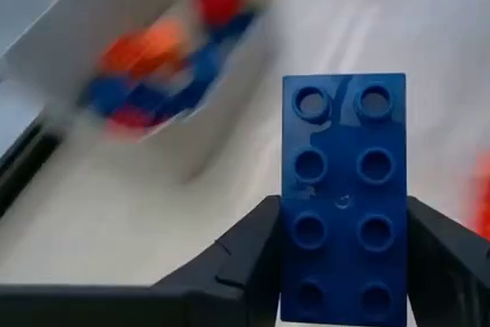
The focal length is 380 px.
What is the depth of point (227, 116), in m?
0.289
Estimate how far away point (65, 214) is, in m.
0.280
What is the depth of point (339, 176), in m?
0.092
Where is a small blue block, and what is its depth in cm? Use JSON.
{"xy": [108, 90], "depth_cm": 30.1}
